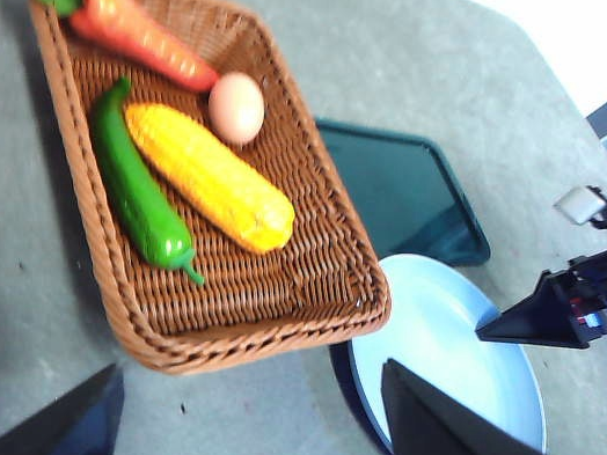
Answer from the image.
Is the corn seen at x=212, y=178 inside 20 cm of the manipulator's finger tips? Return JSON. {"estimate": false}
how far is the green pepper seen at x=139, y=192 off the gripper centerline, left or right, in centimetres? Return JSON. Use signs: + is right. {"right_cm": -7.1}
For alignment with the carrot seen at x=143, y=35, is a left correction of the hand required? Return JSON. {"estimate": true}
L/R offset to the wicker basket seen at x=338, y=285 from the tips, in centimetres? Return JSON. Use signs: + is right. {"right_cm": 5.9}
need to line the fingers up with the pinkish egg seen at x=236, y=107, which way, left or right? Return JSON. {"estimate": "left"}
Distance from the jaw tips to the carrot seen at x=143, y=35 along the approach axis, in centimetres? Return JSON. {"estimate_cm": 29.6}
